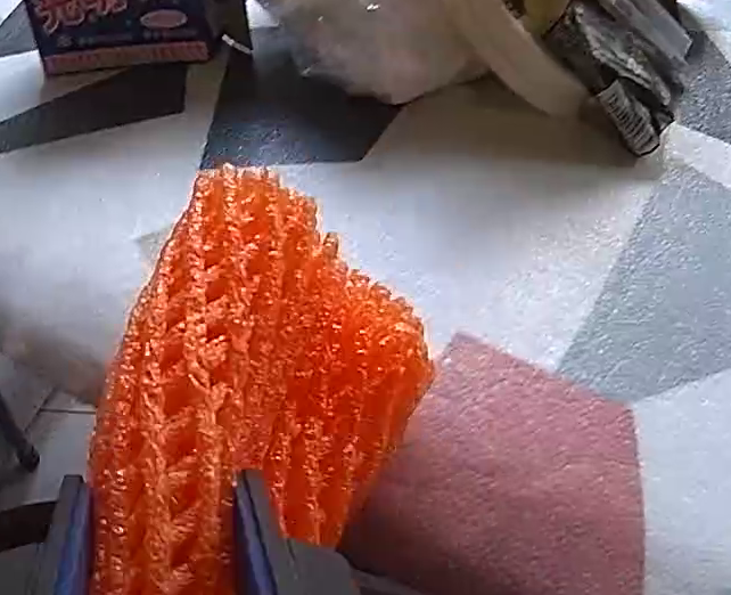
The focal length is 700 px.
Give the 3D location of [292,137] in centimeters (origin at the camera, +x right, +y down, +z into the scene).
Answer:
(-2.6, -6.1, 26.3)

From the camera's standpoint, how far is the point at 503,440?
0.569ft

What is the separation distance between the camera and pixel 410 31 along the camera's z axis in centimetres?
25.3

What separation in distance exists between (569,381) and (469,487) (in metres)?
0.04

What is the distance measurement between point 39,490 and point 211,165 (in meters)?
0.56

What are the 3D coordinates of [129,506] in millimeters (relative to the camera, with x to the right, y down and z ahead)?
(-36, 33, 101)

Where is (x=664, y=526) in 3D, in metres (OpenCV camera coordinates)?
(0.078, 0.054, 0.158)

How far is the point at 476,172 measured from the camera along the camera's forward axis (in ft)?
0.83

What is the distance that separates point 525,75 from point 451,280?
97 mm

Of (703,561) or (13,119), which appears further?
(13,119)

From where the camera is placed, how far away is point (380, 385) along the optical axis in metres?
0.14

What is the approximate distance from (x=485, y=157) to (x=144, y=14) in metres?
0.16

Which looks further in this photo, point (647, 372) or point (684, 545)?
point (647, 372)

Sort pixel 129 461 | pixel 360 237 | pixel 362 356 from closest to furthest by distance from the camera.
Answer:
pixel 129 461 < pixel 362 356 < pixel 360 237

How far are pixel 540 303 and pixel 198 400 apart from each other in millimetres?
126

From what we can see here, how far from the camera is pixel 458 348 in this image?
19.4cm

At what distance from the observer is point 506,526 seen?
160 millimetres

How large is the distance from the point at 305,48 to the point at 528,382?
6.48 inches

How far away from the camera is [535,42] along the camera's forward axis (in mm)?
247

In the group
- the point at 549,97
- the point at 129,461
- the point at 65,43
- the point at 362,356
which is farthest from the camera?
the point at 65,43

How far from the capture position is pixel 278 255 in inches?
5.21

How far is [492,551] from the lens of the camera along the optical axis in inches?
6.18

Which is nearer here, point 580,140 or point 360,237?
point 360,237
